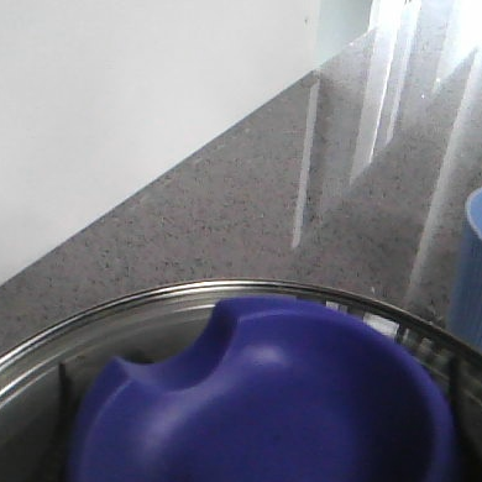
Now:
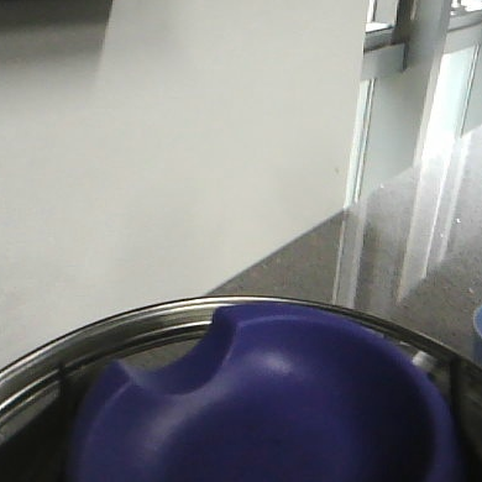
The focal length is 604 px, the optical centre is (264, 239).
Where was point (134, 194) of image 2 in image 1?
[75, 39]
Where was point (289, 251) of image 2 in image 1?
[258, 119]
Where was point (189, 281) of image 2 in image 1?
[149, 154]
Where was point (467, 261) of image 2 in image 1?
[453, 124]
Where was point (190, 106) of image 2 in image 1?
out of view
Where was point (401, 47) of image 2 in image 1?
out of view
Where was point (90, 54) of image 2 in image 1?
out of view
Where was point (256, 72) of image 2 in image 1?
out of view
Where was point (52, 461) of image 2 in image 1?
on the gripper
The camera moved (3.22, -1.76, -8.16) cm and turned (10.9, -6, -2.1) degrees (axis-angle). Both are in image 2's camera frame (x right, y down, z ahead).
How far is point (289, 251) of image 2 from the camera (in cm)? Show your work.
In image 1: (258, 119)
Lens distortion: small
With the camera's turn undone = (258, 119) rotated by (-10.9, 6, 2.1) degrees = (323, 236)
Shift in x = 323 − 289 = 34 px
Pixels from centre = 323 − 264 = 59 px
Depth = (focal length × move right − pixels from centre × move ahead) ÷ shift = (604 × 3.22 − 59 × (-8.16)) ÷ 34 = (1944.88 − (-481.44)) ÷ 34 = 2426.32 ÷ 34 = 71.4 cm
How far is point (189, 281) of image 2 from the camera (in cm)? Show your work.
In image 1: (149, 154)
Lens distortion: small
With the camera's turn undone = (149, 154) rotated by (-10.9, 6, 2.1) degrees = (215, 267)
Shift in x = 215 − 189 = 26 px
Pixels from centre = 215 − 264 = -49 px
Depth = (focal length × move right − pixels from centre × move ahead) ÷ shift = (604 × 3.22 − (-49) × (-8.16)) ÷ 26 = (1944.88 − 399.84) ÷ 26 = 1545.04 ÷ 26 = 59.4 cm
